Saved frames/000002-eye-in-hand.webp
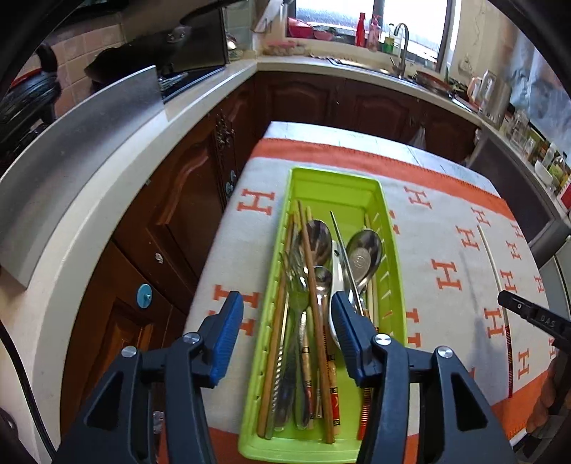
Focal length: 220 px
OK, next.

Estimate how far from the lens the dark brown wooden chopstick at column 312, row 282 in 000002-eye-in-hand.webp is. 19.3 cm
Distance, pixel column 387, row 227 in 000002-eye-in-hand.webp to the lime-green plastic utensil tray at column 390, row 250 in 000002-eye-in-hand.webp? 2.9 cm
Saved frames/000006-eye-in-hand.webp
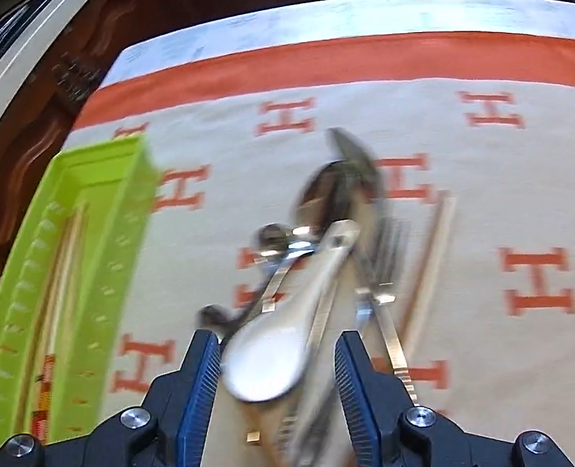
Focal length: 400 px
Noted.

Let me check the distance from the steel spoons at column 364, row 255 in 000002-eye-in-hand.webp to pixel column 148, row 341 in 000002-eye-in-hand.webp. 33.3 cm
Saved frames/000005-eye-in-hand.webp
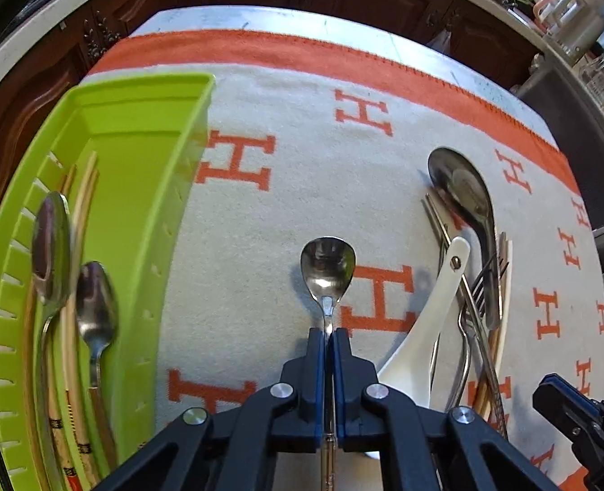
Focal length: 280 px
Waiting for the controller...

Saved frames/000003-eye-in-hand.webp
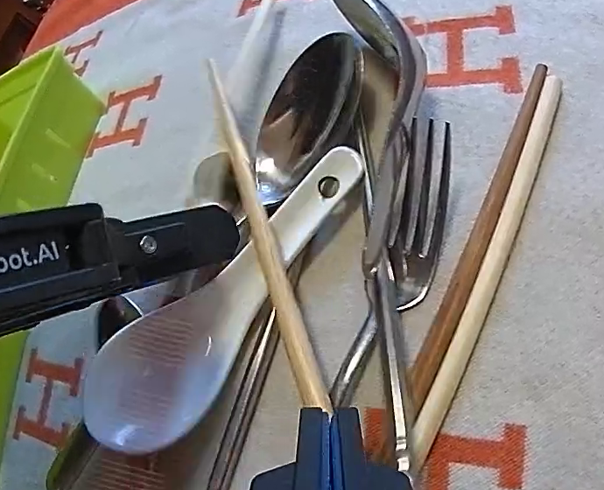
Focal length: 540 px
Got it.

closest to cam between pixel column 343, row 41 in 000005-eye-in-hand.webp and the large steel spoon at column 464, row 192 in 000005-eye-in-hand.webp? the large steel spoon at column 464, row 192 in 000005-eye-in-hand.webp
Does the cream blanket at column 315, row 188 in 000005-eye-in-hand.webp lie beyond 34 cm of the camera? no
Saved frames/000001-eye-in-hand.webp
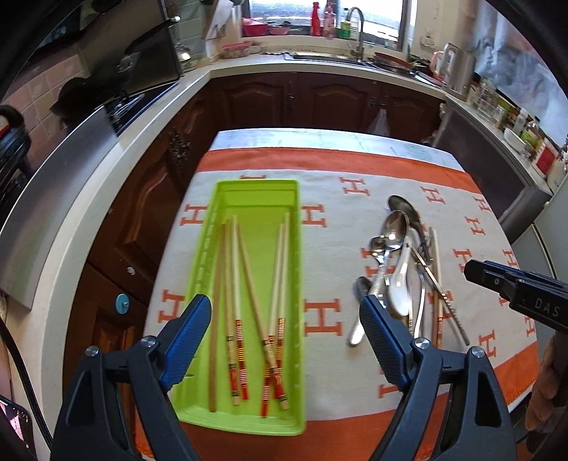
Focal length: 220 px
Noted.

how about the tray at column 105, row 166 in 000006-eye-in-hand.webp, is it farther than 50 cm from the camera no
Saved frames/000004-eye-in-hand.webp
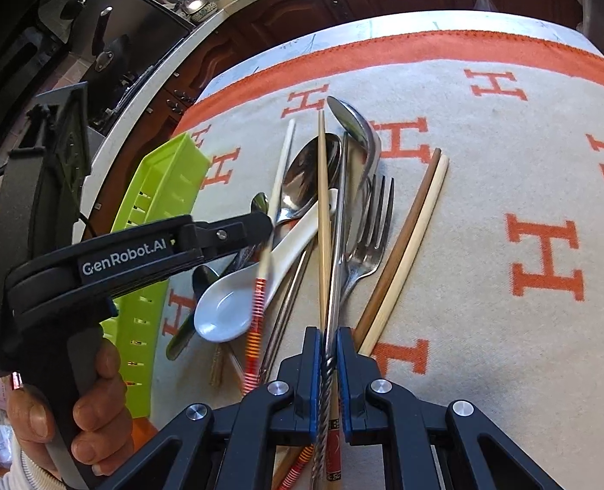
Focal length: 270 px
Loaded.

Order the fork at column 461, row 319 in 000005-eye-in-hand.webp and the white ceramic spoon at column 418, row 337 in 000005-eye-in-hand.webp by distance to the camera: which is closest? the white ceramic spoon
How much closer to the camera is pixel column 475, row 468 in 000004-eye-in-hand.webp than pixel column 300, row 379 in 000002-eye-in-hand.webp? 12.5 cm
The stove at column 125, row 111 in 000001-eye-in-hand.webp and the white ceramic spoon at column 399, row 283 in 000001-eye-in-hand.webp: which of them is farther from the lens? the stove
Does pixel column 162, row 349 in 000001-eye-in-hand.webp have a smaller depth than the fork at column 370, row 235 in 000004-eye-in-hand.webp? yes
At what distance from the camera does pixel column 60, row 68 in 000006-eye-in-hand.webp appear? 54.4 cm
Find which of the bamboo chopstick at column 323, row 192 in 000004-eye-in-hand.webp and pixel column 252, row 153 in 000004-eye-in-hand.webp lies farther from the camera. pixel column 252, row 153 in 000004-eye-in-hand.webp
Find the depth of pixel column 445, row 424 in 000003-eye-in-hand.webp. 13.3 cm
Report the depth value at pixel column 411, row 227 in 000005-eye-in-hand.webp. 16.8 cm
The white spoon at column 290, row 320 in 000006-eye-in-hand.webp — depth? 23.4 cm
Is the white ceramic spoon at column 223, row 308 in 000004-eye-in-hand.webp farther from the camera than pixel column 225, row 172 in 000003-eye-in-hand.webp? no
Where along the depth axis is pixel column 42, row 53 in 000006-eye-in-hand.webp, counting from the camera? 48.1 cm
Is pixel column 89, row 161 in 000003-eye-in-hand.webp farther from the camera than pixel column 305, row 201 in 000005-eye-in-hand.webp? yes
